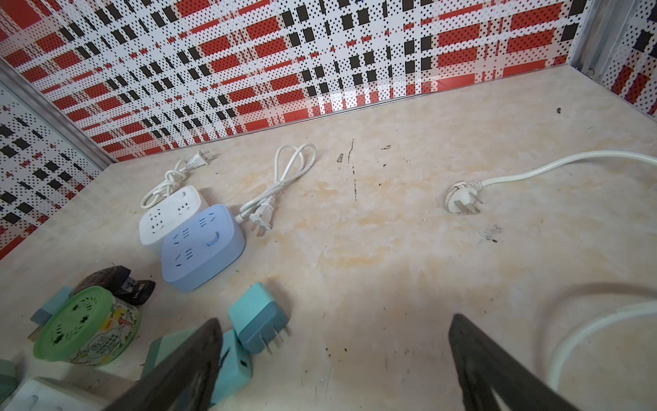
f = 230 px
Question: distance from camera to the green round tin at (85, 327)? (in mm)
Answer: 226 mm.

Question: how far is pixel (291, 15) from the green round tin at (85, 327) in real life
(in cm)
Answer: 52.1 cm.

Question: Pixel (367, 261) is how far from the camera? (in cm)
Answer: 24.7 cm.

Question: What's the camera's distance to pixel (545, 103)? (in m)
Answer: 0.332 m.

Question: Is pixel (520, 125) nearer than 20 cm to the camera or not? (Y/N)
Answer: N.

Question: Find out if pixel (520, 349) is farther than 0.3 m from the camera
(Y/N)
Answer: N.

